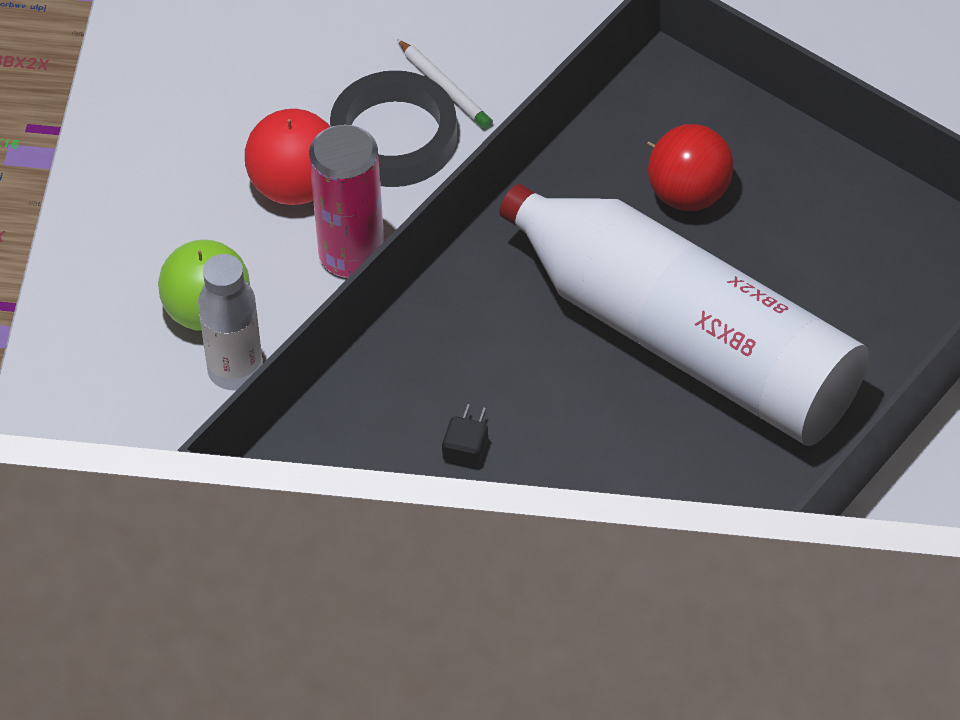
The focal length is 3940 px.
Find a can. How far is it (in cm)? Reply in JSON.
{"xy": [346, 197], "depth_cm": 303.2}
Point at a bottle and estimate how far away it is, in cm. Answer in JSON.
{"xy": [229, 323], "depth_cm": 298.8}
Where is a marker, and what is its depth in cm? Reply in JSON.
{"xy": [446, 85], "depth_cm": 322.0}
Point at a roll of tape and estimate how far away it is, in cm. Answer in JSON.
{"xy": [413, 94], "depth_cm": 321.2}
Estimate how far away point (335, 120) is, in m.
3.18
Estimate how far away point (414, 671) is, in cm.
245.3
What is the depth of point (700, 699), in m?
2.43
